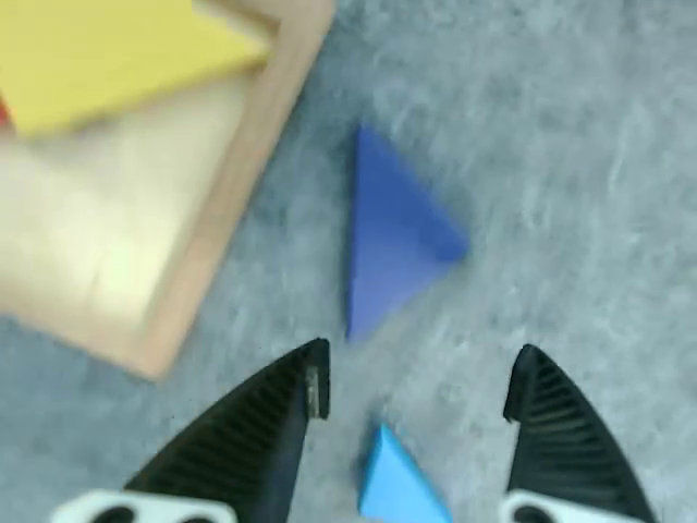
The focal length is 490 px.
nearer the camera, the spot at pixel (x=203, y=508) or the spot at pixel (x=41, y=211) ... the spot at pixel (x=203, y=508)
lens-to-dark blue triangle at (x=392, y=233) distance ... 13.5 cm
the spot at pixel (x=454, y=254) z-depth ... 13.7 cm
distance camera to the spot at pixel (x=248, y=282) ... 15.0 cm
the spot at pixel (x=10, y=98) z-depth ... 12.5 cm
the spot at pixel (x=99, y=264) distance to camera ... 14.6 cm
